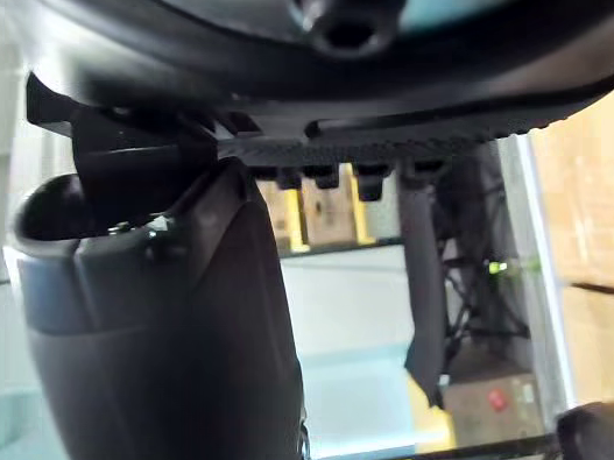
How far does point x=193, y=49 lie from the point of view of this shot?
Point x=193, y=49 sits about 2.3in away.
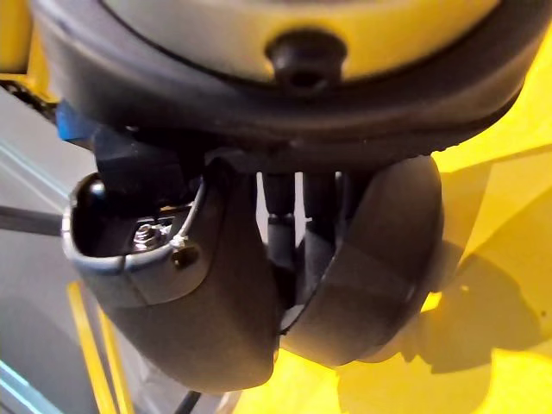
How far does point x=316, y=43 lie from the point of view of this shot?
Point x=316, y=43 sits about 1.7in away.
